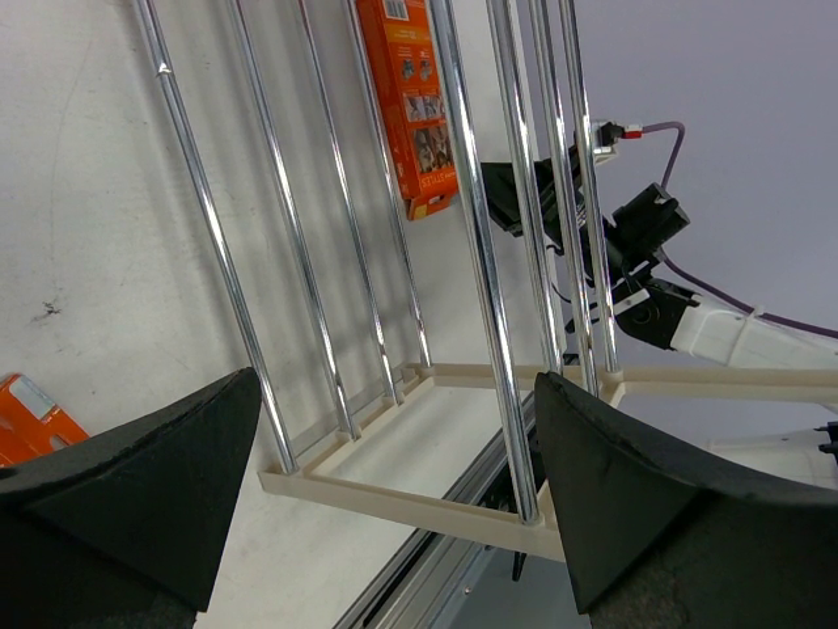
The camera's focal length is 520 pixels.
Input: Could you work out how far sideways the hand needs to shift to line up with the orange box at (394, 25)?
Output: 20 millimeters to the left
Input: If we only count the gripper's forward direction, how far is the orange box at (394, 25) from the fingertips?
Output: 400 millimeters
